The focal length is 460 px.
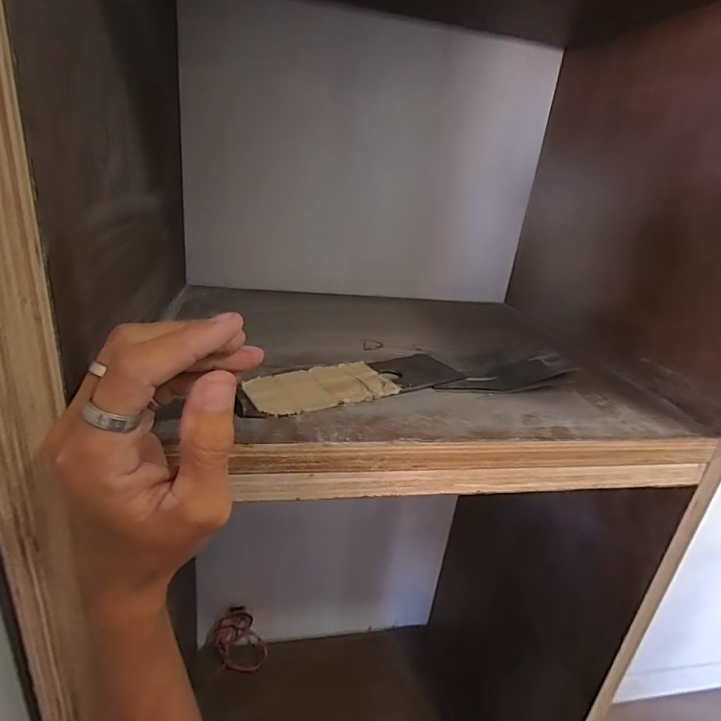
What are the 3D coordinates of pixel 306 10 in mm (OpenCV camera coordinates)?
(-54, -346, 451)

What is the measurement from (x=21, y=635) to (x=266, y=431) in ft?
0.586

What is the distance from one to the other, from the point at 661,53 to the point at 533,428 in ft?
1.123

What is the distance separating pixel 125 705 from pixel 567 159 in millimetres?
591

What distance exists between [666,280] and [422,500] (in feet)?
1.566

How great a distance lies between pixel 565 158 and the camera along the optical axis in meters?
0.503

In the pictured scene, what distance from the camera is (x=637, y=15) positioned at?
40.1 centimetres

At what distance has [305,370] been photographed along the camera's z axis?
0.329 m

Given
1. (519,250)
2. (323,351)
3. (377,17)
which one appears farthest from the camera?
(519,250)

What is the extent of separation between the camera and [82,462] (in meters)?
0.171

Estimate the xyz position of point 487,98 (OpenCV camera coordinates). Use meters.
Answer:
(0.141, -0.292, 0.509)

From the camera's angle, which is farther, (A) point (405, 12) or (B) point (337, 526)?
(B) point (337, 526)

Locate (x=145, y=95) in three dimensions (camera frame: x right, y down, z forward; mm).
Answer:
(-156, -192, 333)

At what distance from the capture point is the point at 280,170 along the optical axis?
508 millimetres

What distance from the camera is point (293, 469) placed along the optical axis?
0.261 metres

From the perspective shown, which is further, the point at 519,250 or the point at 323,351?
the point at 519,250

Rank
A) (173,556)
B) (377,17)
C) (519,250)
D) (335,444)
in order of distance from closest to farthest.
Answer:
1. (173,556)
2. (335,444)
3. (377,17)
4. (519,250)

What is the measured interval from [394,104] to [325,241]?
164 mm

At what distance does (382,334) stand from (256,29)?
328 mm

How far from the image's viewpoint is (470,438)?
27.8cm

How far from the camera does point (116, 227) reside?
266 mm

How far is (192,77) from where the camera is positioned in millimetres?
457
